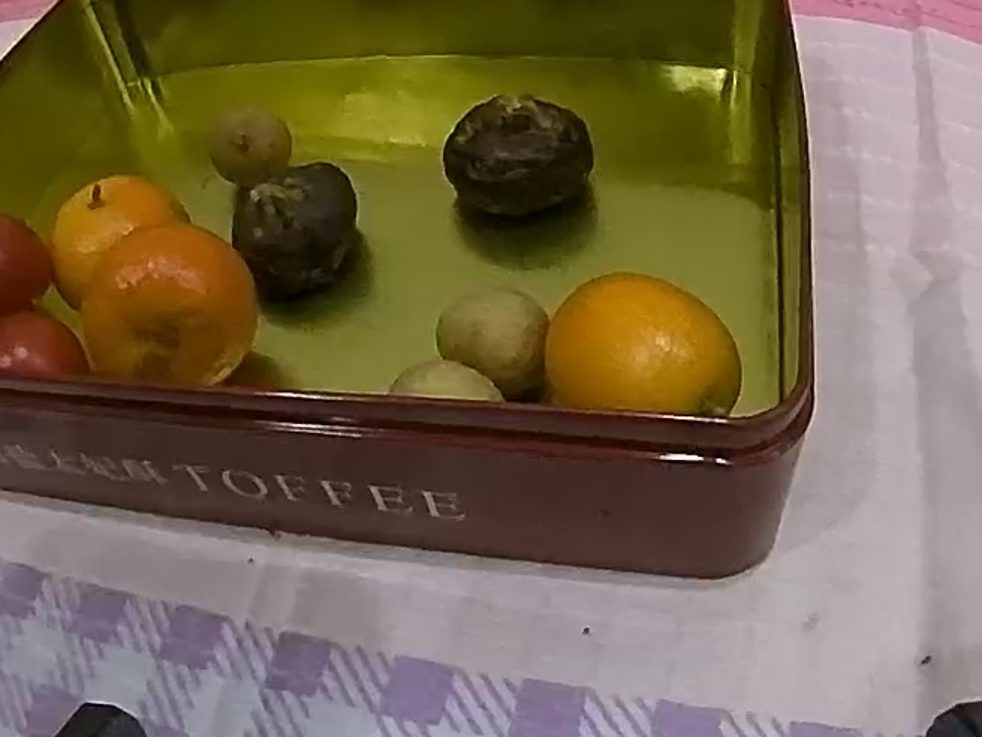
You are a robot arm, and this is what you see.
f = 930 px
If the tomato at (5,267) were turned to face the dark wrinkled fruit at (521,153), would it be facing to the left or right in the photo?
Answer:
right
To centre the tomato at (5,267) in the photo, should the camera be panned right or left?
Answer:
left
